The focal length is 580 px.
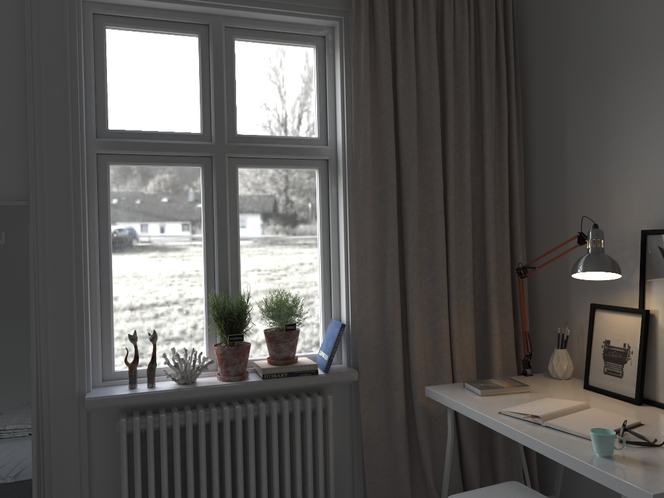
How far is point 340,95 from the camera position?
8.33 ft

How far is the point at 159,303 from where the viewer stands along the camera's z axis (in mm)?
2398

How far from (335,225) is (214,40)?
3.09 ft

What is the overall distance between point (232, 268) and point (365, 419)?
2.84 feet

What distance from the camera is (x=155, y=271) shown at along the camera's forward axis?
2.39m

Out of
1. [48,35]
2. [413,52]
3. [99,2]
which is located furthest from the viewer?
[413,52]

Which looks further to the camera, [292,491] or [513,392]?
[292,491]

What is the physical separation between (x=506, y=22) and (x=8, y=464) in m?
2.77

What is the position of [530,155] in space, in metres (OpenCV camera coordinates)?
(0.94, -0.43, 2.72)

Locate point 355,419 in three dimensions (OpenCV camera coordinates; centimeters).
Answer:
(10, 76, 253)

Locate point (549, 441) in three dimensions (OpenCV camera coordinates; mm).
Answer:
(631, 566, 1669)

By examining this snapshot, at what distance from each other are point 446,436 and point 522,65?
69.6 inches

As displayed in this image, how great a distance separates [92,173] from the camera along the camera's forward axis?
7.44 ft

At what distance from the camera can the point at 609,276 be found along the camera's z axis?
83.1 inches

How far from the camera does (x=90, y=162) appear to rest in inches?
89.2

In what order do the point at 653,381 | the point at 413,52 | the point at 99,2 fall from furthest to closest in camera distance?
the point at 413,52, the point at 99,2, the point at 653,381

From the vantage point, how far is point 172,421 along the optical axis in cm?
218

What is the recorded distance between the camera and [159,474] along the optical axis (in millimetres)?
2281

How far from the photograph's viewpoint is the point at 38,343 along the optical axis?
2.12m

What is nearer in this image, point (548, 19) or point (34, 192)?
point (34, 192)

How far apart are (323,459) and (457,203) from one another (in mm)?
1267

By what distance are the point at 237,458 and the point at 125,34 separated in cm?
177

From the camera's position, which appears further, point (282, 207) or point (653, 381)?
point (282, 207)
